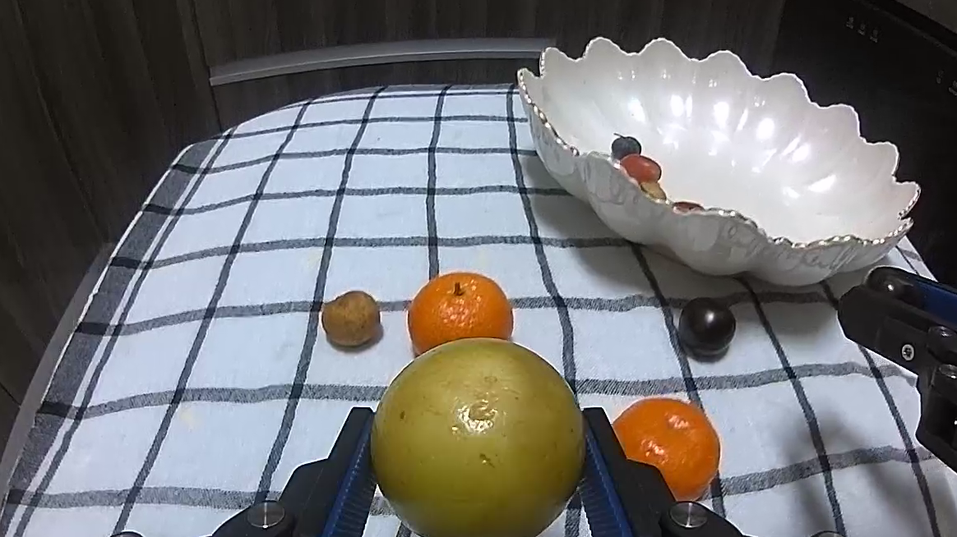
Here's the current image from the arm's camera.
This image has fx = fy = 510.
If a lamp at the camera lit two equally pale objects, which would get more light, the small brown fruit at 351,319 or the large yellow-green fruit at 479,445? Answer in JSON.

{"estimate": "the large yellow-green fruit"}

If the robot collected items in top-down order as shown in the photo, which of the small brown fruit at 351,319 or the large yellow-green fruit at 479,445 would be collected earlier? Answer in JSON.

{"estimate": "the small brown fruit"}

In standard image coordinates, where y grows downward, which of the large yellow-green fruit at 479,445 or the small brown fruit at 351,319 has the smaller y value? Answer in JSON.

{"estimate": "the small brown fruit"}

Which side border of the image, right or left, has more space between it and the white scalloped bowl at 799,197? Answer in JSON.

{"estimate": "left"}

